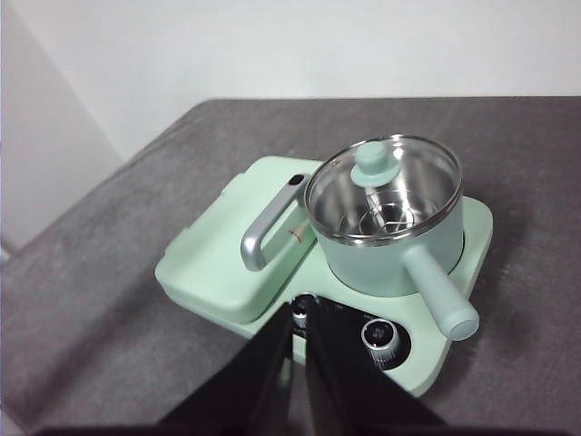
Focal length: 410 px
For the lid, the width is 9.7 cm.
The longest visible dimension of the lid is 15.1 cm.
